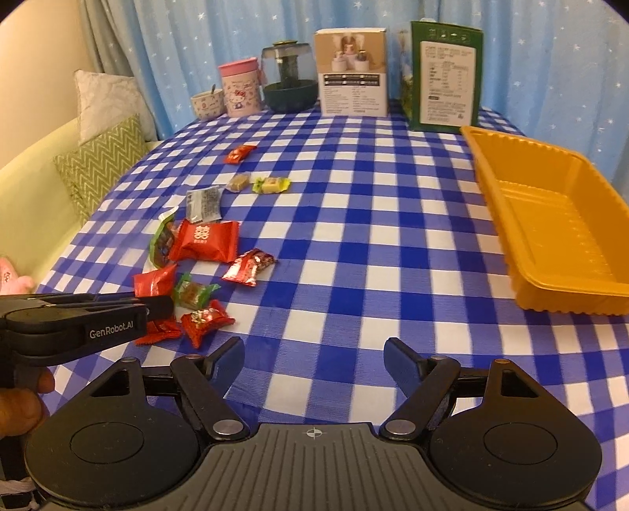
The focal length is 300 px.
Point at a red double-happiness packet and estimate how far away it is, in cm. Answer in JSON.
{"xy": [201, 242], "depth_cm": 26.4}
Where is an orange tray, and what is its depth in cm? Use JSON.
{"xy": [560, 219], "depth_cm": 27.0}
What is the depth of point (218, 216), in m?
0.30
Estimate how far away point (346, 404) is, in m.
0.17
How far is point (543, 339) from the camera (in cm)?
17.7
